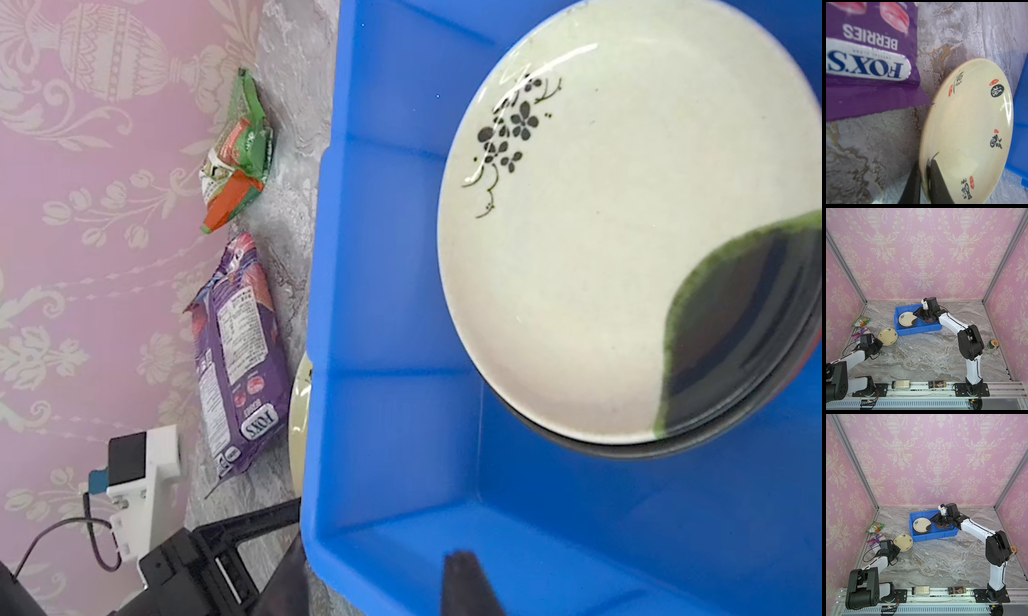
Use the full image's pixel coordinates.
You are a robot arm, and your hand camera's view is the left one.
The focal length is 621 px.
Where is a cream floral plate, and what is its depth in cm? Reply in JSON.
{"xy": [620, 212], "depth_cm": 23.7}
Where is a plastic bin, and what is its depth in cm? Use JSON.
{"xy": [392, 290], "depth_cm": 28.3}
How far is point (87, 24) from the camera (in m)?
0.561
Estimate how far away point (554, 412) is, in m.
0.232
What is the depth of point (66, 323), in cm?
59.2
